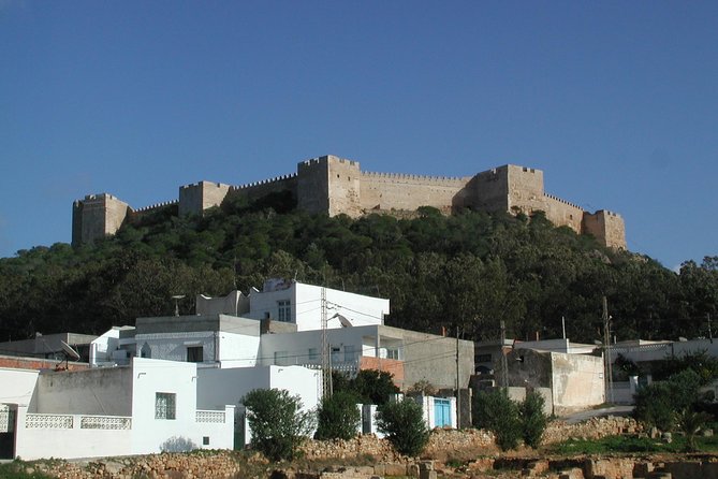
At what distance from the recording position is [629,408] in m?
39.1

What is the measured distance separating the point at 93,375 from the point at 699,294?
1484 inches

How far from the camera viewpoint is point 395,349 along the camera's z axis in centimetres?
3850

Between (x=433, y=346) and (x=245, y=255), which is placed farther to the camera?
(x=245, y=255)

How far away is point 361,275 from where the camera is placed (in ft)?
195

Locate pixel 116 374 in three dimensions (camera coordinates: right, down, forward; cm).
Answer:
(-636, 353, 2620)

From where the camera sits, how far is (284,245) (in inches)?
3049

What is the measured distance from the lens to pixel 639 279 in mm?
57906

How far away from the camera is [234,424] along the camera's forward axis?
2800 cm

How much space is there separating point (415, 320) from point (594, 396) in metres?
12.4

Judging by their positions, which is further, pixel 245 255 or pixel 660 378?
pixel 245 255

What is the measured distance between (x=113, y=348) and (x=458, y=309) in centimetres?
1914

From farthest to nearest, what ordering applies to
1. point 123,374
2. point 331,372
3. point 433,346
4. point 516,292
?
point 516,292 > point 433,346 > point 331,372 > point 123,374

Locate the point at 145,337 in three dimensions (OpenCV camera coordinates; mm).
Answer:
(-7897, 3631, 36969)

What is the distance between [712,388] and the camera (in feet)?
123

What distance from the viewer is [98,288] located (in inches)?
2307

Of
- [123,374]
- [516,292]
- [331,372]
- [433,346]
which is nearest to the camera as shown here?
[123,374]

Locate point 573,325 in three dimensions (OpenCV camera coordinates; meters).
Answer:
(11.40, 4.59, 53.12)

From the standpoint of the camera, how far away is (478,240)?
74.4 metres

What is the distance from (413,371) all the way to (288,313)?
664 centimetres

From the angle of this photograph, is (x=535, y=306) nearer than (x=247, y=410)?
No

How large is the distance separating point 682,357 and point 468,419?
11.4 meters

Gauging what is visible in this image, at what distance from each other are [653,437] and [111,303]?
31.5 metres
